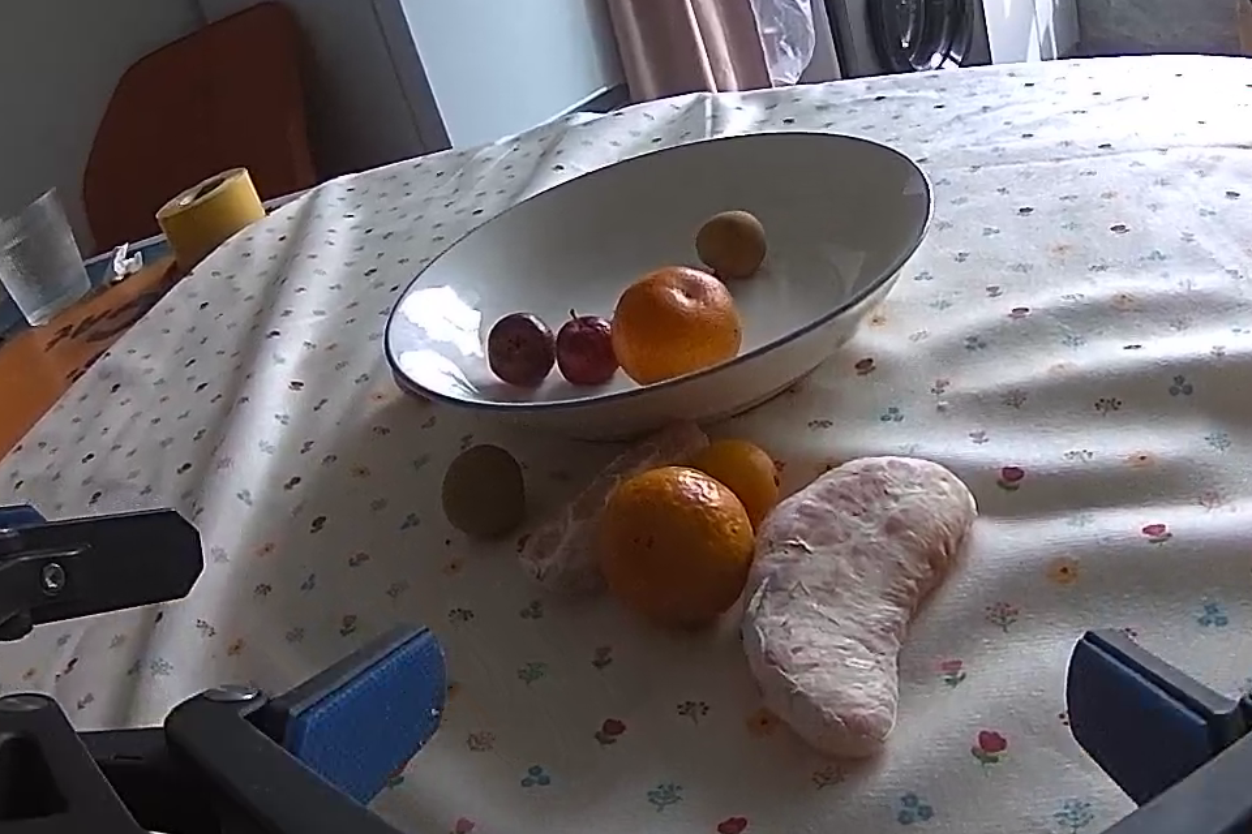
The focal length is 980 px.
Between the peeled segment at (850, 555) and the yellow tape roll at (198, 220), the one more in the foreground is the peeled segment.
